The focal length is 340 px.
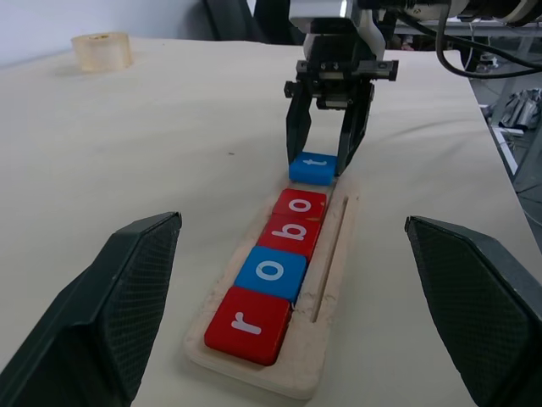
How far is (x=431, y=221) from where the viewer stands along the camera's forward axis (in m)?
0.091

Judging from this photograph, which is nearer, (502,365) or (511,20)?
(502,365)

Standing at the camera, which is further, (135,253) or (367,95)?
(367,95)

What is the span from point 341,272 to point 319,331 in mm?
36

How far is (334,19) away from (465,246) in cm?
17.9

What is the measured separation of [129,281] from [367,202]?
18.5 centimetres

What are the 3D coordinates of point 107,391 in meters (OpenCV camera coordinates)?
(-0.031, 0.035, 0.062)

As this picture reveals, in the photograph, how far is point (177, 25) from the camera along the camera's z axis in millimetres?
1016

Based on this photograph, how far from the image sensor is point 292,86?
259 millimetres

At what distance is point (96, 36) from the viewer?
536 millimetres

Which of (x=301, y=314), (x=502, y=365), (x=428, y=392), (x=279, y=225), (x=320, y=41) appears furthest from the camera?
(x=320, y=41)

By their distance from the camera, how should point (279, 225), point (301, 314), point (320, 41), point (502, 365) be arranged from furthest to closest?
point (320, 41) → point (279, 225) → point (301, 314) → point (502, 365)

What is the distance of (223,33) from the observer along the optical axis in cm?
107.5

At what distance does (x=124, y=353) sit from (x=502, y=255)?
7.9 cm

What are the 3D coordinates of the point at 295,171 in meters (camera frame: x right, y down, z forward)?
(0.016, -0.024, 0.238)

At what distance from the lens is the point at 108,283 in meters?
0.061

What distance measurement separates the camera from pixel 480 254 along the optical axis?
0.227 ft

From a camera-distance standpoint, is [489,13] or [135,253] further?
[489,13]

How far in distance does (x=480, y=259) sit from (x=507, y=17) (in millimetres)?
300

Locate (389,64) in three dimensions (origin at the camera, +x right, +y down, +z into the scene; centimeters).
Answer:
(8.1, -9.8, 22.8)

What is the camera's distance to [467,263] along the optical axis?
7.2cm

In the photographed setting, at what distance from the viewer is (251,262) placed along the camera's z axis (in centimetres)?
16.6

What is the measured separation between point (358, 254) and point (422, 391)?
0.079 metres
